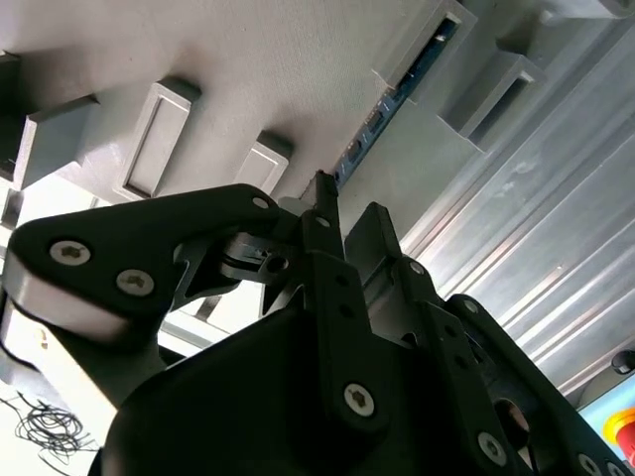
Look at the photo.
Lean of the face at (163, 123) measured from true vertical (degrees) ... 85°
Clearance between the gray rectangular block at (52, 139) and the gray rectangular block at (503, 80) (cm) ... 15.1 centimeters
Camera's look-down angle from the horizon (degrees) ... 59°
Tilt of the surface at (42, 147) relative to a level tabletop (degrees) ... 85°
